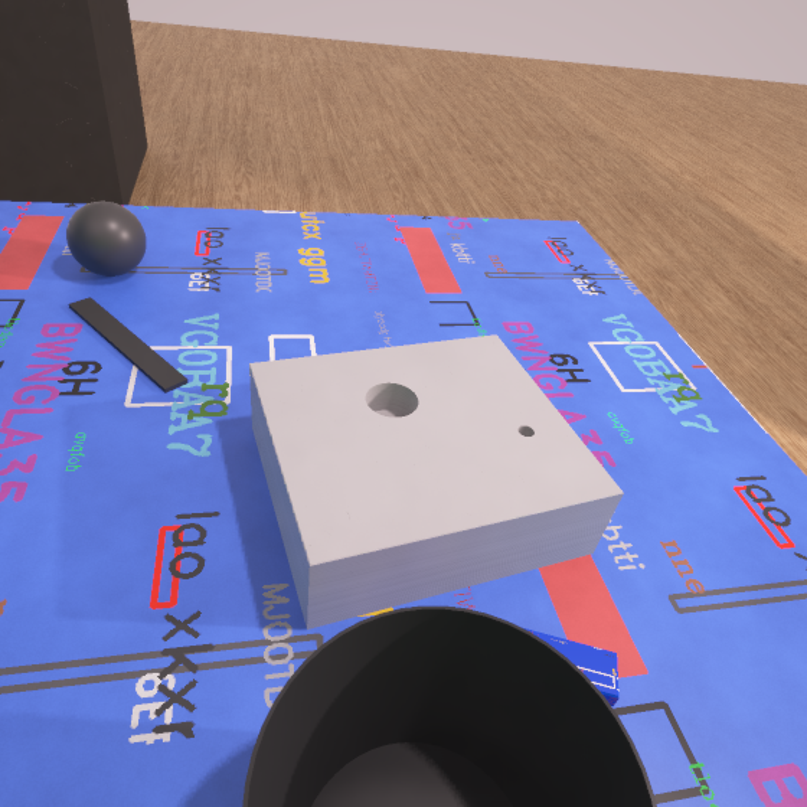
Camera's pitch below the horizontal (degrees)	40
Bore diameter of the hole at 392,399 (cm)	3.0
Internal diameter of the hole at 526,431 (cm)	0.9
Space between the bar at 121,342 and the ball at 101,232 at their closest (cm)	2.4
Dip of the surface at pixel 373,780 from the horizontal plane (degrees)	0
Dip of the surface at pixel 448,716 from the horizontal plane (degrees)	81
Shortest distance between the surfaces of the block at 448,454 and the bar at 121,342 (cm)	6.1
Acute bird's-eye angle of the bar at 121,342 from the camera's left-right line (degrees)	43
